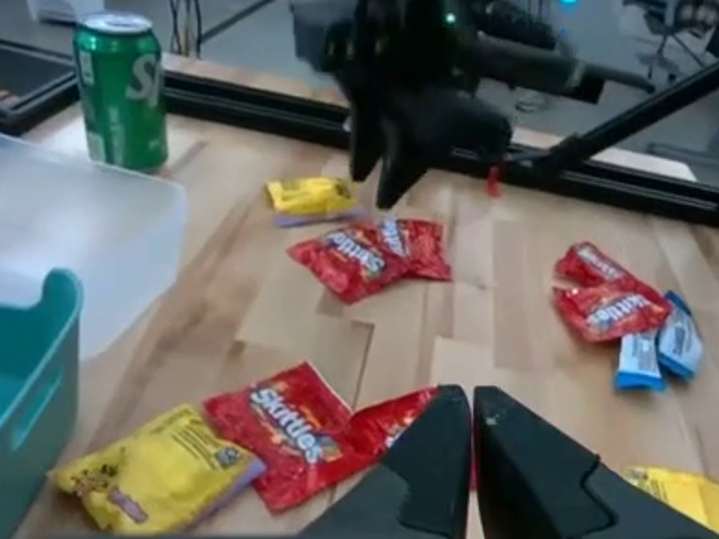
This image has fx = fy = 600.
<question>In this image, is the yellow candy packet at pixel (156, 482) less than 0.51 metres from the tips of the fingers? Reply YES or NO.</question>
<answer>YES</answer>
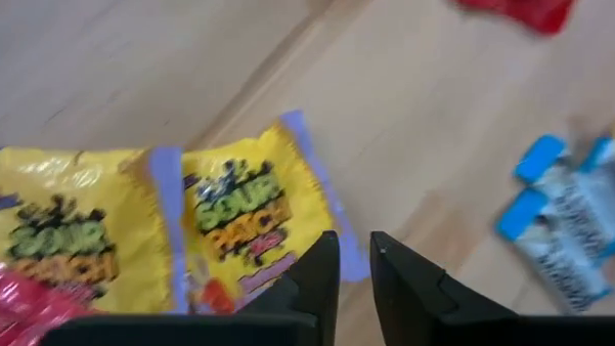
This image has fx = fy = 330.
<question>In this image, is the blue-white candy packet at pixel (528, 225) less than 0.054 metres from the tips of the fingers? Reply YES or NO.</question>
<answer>NO</answer>
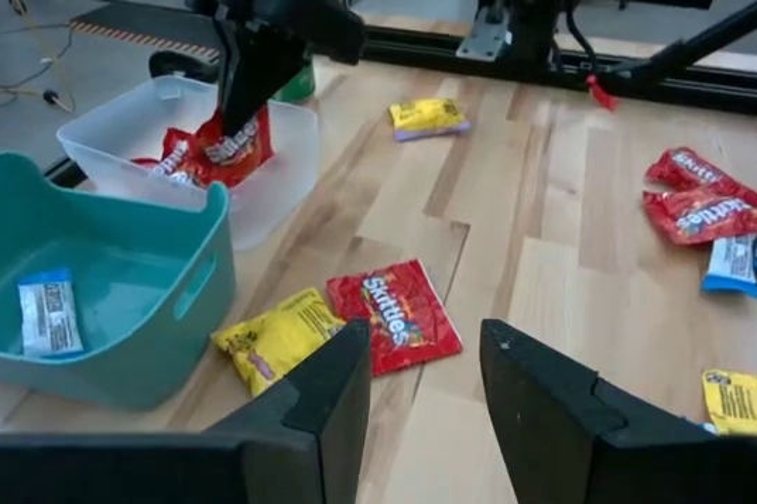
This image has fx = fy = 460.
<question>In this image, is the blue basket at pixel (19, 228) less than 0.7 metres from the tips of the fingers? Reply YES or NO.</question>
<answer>YES</answer>
